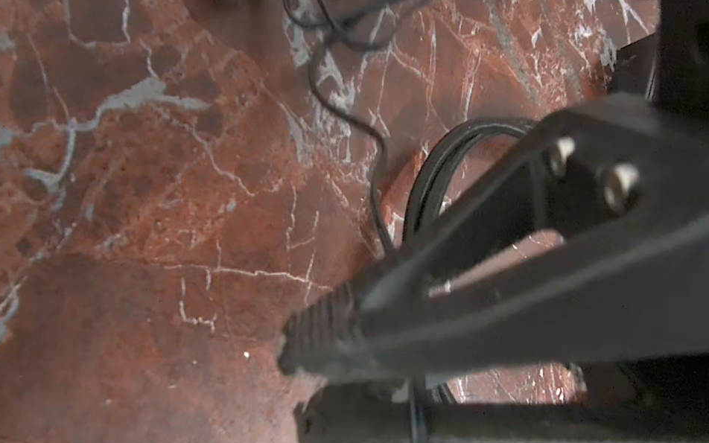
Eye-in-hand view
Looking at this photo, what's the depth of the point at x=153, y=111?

Around 6.5 inches.

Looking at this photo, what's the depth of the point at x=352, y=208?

Around 7.7 inches.

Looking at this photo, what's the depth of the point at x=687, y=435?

Around 2.7 inches.

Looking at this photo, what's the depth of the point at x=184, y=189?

Around 6.5 inches.

